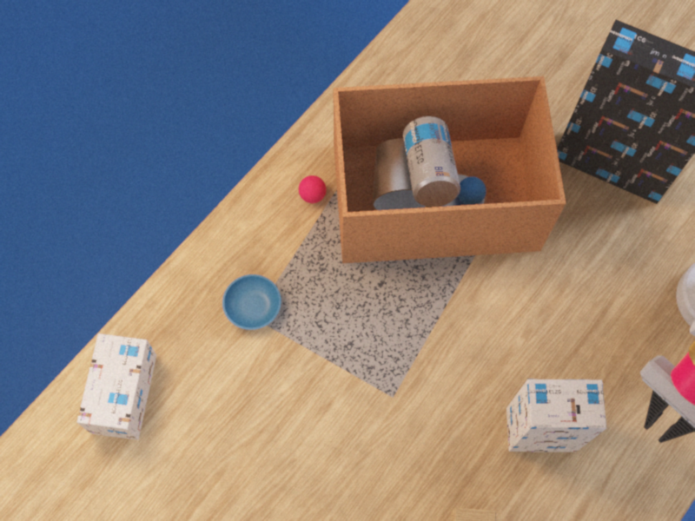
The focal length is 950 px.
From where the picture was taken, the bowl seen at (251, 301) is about 1.40 m away.
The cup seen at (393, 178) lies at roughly 1.38 m from the camera.
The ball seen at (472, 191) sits 1.38 m from the camera.
